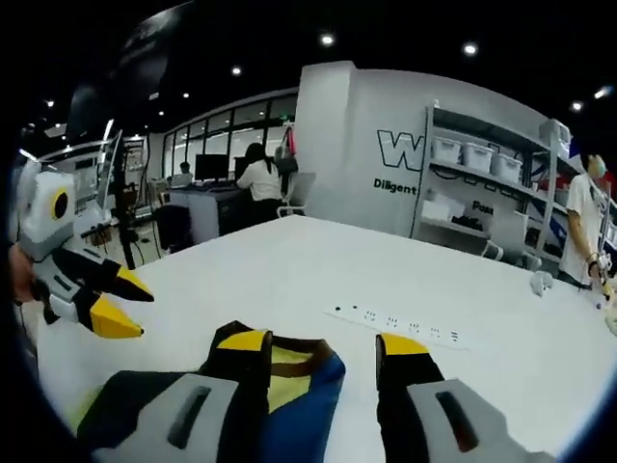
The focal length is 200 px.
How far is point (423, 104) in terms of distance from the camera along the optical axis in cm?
184.7

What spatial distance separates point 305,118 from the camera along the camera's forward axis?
88.63 inches

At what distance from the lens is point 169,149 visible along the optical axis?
181.39 inches

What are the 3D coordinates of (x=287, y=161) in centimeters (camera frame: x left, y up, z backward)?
(39.2, 95.8, -230.0)

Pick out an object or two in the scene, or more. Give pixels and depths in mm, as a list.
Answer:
- garment [298, 370]: 207 mm
- table [482, 290]: 428 mm
- white power strip [394, 321]: 326 mm

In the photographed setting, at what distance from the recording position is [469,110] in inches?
63.27

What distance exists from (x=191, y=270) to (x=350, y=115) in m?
2.480

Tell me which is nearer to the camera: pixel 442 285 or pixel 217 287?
pixel 217 287

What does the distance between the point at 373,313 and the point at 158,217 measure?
2.642 metres

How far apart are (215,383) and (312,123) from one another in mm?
2654

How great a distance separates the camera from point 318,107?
7.043ft

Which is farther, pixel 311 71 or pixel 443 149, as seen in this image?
pixel 311 71

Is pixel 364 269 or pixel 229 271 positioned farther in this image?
pixel 364 269

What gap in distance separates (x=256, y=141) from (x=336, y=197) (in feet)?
10.496

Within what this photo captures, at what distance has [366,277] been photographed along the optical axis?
18.90 inches

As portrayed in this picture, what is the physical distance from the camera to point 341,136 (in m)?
2.156

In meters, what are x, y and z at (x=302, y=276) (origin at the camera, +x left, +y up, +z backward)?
(0.041, -0.080, -0.460)

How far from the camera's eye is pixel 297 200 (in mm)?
2139
